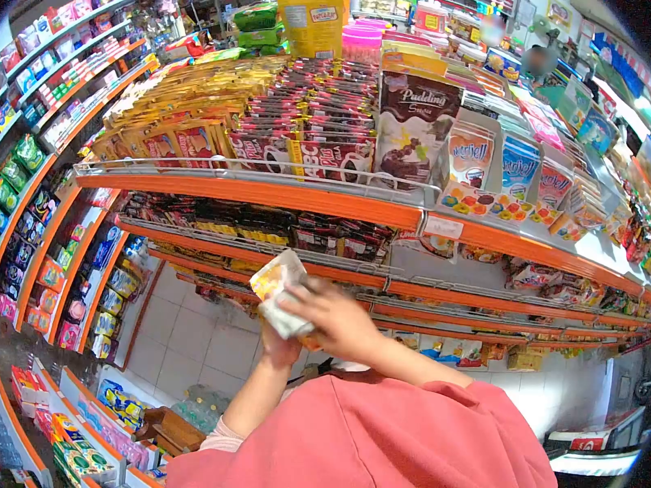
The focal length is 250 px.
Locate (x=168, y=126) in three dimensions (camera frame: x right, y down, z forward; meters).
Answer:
(-0.248, -0.193, 0.312)

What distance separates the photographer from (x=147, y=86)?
0.469 m

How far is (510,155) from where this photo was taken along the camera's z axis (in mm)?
271

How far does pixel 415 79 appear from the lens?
20.9cm

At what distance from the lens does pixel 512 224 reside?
31.3 centimetres

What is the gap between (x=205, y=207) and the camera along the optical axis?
52.5 centimetres

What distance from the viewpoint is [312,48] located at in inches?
18.38

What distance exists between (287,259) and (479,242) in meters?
0.322

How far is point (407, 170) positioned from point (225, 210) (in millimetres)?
393

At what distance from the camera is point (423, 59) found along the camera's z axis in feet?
0.877

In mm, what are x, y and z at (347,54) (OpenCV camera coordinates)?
(63, -468, 486)

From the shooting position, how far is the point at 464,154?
0.993 ft

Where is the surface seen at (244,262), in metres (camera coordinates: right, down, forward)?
(-0.232, 0.053, 0.690)

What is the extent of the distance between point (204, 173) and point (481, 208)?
42.6 centimetres

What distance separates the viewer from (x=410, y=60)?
27.2cm
